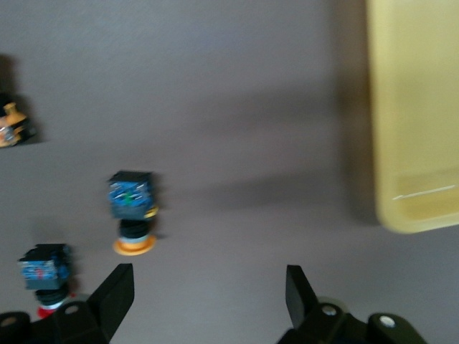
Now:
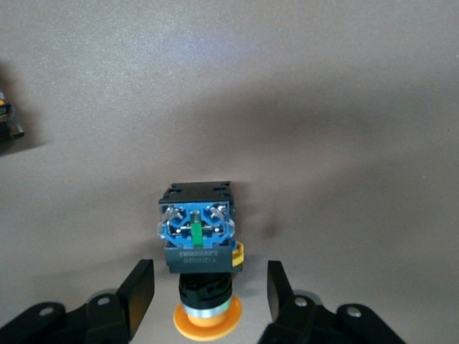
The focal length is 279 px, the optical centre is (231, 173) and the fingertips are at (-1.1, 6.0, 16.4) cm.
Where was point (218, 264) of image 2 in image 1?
[138, 215]
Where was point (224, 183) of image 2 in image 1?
[149, 172]
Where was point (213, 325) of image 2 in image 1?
[137, 248]
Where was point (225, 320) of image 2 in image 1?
[144, 246]
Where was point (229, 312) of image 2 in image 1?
[147, 242]
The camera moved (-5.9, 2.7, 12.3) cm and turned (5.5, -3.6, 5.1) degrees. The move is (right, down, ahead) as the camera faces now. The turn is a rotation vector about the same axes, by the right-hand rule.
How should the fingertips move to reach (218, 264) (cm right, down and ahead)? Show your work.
Same point in image 1: (138, 215)
Lens distortion: small
With the camera's turn undone = (138, 215) rotated by (-5.5, 3.6, -5.1) degrees = (161, 249)
Parallax in x = 161 − 218 = -57 px
Pixels from centre = 161 − 231 = -70 px
Depth = (focal length × move right − pixels from centre × move ahead) ÷ parallax = (279 × (-5.9) − (-70) × 12.3) ÷ (-57) = (-1646.1 − (-861)) ÷ (-57) = -785.1 ÷ (-57) = 13.8 cm
Right of the camera = (x − centre x) × depth ÷ focal length = (218 − 231) × 13.8 ÷ 279 = -0.6 cm
Down from the camera = (y − centre y) × depth ÷ focal length = (264 − 173) × 13.8 ÷ 279 = 4.5 cm
Offset = (right, down, depth) − fingertips = (-0.6, 4.5, 13.8) − (-1.1, 6.0, 16.4) = (0.5, -1.5, -2.6) cm
If I closed now, would that point be between the fingertips? maybe
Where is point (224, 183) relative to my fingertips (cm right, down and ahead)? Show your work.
Same point in image 1: (149, 172)
Lens distortion: small
With the camera's turn undone = (149, 172) rotated by (-5.5, 3.6, -5.1) degrees = (169, 205)
Parallax in x = 169 − 224 = -55 px
Pixels from centre = 169 − 231 = -62 px
Depth = (focal length × move right − pixels from centre × move ahead) ÷ parallax = (279 × (-5.9) − (-62) × 12.3) ÷ (-55) = (-1646.1 − (-762.6)) ÷ (-55) = -883.5 ÷ (-55) = 16.1 cm
Right of the camera = (x − centre x) × depth ÷ focal length = (224 − 231) × 16.1 ÷ 279 = -0.4 cm
Down from the camera = (y − centre y) × depth ÷ focal length = (183 − 173) × 16.1 ÷ 279 = 0.6 cm
Offset = (right, down, depth) − fingertips = (-0.4, 0.6, 16.1) − (-1.1, 6.0, 16.4) = (0.7, -5.4, -0.3) cm
If I closed now, would that point be between the fingertips? no
